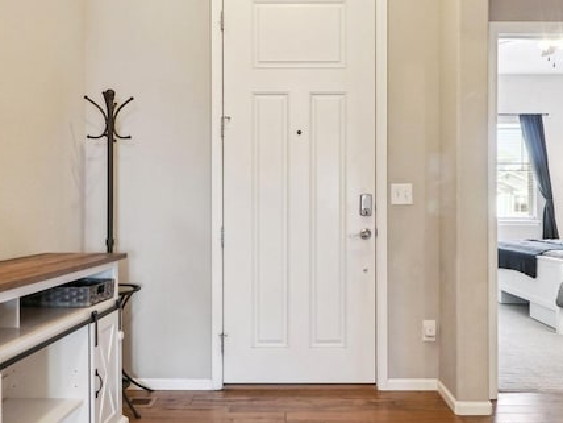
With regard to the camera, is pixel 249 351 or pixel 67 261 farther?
pixel 249 351

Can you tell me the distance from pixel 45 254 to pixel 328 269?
152cm

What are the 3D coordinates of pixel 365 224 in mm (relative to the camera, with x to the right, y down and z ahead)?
(507, 80, 2671)

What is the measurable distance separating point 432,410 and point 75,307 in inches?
73.5

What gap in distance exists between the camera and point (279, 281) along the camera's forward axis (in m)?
2.71

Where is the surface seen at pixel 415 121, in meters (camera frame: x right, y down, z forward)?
(0.80, -0.54, 2.65)

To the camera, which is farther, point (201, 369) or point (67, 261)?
point (201, 369)

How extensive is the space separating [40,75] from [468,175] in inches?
89.6

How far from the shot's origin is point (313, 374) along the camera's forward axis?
2688mm

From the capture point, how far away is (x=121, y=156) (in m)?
2.73

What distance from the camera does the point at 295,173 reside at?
106 inches

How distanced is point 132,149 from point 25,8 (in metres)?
0.87

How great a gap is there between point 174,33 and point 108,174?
0.95 metres

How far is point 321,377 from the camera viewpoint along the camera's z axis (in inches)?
106

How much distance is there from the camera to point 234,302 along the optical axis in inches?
107

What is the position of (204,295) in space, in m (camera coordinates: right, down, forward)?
(-0.46, 0.51, 2.72)

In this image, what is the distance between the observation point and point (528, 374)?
9.53 ft

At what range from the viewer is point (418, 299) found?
265cm

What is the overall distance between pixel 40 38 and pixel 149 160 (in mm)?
816

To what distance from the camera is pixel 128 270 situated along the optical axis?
8.99 ft
